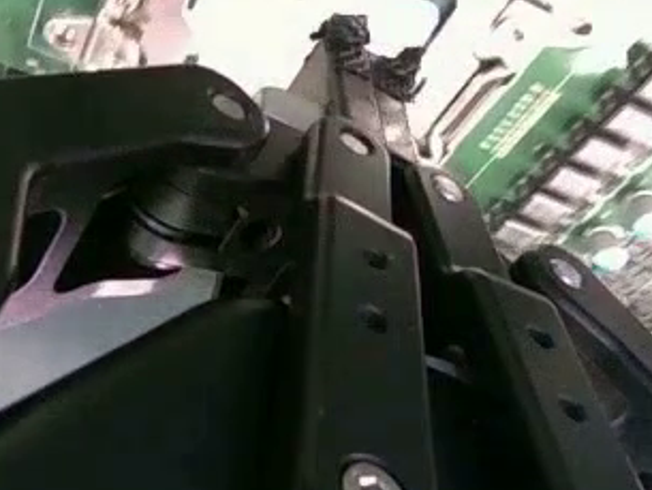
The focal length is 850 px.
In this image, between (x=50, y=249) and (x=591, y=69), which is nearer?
(x=50, y=249)

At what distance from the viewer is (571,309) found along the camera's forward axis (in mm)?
116

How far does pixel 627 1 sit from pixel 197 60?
0.087 m

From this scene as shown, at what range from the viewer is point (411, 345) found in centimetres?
8.3

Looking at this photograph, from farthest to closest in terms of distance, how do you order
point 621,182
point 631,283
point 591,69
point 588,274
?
point 631,283, point 621,182, point 591,69, point 588,274

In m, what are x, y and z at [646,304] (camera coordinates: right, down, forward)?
(0.086, 0.016, 0.237)

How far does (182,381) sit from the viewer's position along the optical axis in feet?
0.248

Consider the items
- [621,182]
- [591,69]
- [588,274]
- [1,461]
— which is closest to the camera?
[1,461]

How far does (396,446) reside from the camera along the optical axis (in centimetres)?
7.1

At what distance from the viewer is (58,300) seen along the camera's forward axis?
3.90 inches

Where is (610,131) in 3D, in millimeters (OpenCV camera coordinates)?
(61, -24, 183)

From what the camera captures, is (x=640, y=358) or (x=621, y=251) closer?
(x=640, y=358)

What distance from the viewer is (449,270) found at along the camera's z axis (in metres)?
0.107

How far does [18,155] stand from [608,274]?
0.178m

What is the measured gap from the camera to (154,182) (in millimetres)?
105

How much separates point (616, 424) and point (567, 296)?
0.71 inches

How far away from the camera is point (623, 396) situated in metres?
0.109

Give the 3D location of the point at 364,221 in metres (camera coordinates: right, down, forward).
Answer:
(0.004, -0.003, 0.098)

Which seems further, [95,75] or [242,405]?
[95,75]

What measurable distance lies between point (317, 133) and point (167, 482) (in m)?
0.064

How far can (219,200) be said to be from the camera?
0.359ft

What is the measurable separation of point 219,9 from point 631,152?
9.8 cm
